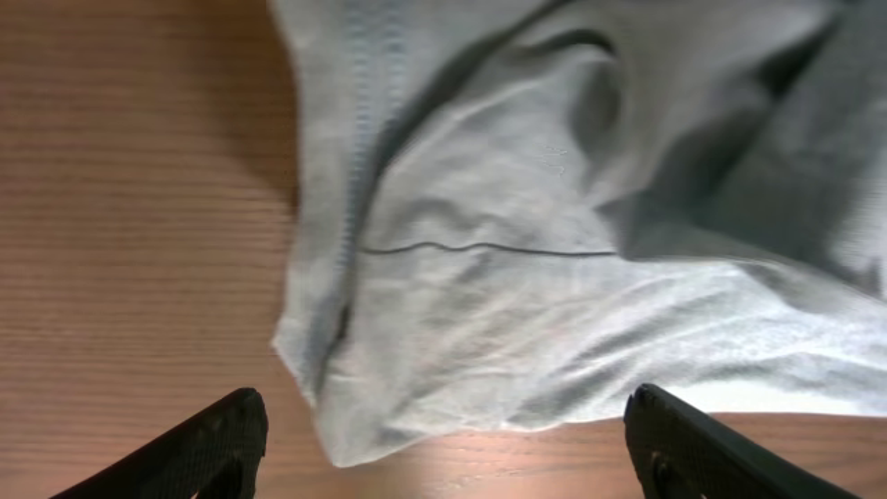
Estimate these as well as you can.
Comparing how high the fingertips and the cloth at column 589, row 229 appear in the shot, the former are lower.
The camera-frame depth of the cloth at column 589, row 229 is 4.8 in.
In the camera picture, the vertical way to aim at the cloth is up.
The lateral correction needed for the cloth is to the right.
